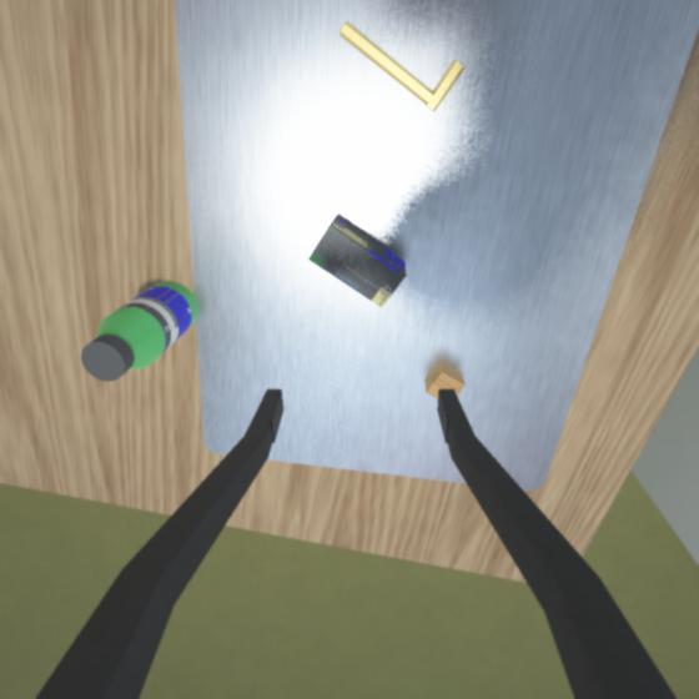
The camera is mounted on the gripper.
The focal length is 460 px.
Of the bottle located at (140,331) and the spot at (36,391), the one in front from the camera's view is the bottle located at (140,331).
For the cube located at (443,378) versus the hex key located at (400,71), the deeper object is the cube.
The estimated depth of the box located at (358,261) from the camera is 34.0 centimetres.
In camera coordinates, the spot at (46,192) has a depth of 38.0 centimetres.
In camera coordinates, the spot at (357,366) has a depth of 42.4 centimetres.
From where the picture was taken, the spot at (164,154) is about 35.9 centimetres away.
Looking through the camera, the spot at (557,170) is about 34.1 centimetres away.
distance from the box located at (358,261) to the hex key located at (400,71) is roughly 13.0 centimetres
